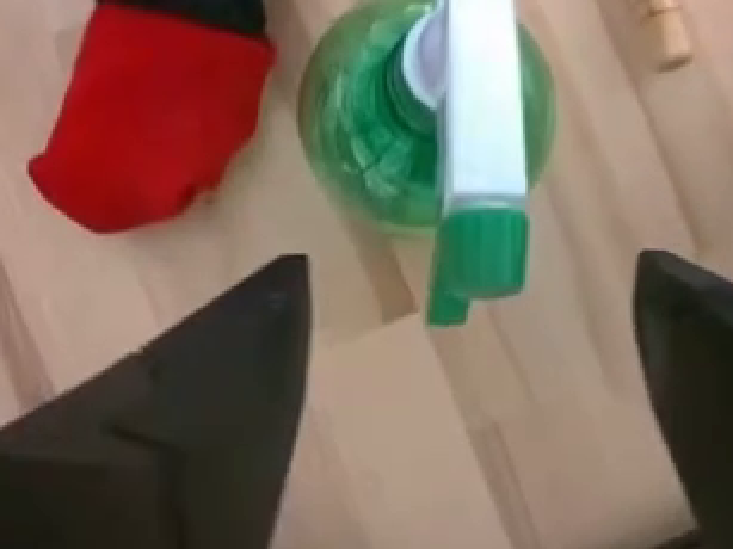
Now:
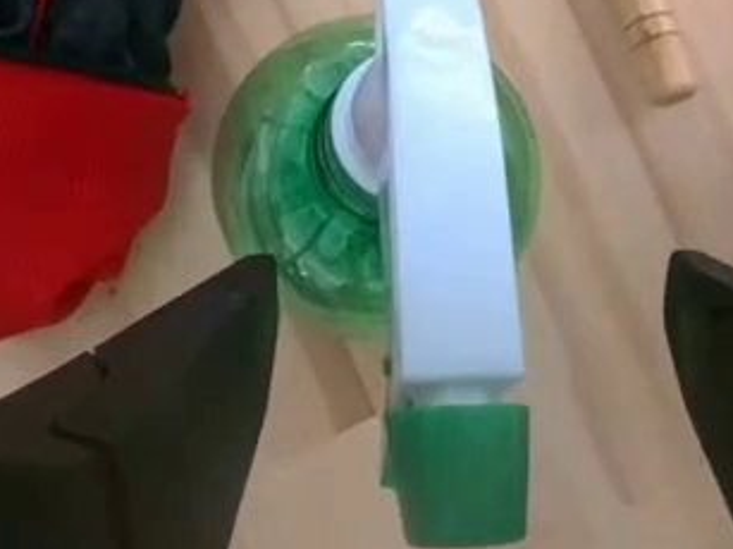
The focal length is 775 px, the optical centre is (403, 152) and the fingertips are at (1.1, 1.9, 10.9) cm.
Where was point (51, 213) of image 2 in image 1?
[175, 131]
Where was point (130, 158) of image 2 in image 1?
[234, 93]
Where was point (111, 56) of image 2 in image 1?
[223, 10]
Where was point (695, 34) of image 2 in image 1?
[694, 10]
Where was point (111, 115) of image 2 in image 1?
[222, 57]
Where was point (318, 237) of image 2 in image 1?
[383, 155]
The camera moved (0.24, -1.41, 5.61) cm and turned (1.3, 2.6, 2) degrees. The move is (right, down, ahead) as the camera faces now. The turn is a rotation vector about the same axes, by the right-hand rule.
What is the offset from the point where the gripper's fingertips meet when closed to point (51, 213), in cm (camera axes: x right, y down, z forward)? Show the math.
Match in image 1: (175, 131)
Lens distortion: small
With the camera's turn undone = (175, 131) rotated by (-1.3, -2.6, -2) degrees = (136, 157)
Disparity in x = 136 - 51 = 85 px
Pixels from centre = 136 - 403 = -267 px
Depth = (focal length * move right - pixels from centre * move ahead) / disparity = (775 * 0.24 - (-267) * 5.61) / 85 = (186 - (-1497.87)) / 85 = 1683.87 / 85 = 19.8 cm
Right of the camera = (x - centre x) * depth / focal length = (51 - 403) * 19.8 / 775 = -9.0 cm
Down from the camera = (y - centre y) * depth / focal length = (213 - 152) * 19.8 / 775 = 1.6 cm
From the fingertips = (right, down, depth) - fingertips = (-9.0, 1.6, 19.8) - (1.1, 1.9, 10.9) = (-10.1, -0.3, 8.9) cm
Between the fingers? no
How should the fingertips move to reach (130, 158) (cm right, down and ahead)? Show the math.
Match in image 1: (234, 93)
Lens distortion: small
With the camera's turn undone = (234, 93) rotated by (-1.3, -2.6, -2) degrees = (195, 117)
Disparity in x = 195 - 130 = 65 px
Pixels from centre = 195 - 403 = -208 px
Depth = (focal length * move right - pixels from centre * move ahead) / disparity = (775 * 0.24 - (-208) * 5.61) / 65 = (186 - (-1166.88)) / 65 = 1352.88 / 65 = 20.8 cm
Right of the camera = (x - centre x) * depth / focal length = (130 - 403) * 20.8 / 775 = -7.3 cm
Down from the camera = (y - centre y) * depth / focal length = (158 - 152) * 20.8 / 775 = 0.2 cm
From the fingertips = (right, down, depth) - fingertips = (-7.3, 0.2, 20.8) - (1.1, 1.9, 10.9) = (-8.4, -1.7, 9.9) cm
Between the fingers? no
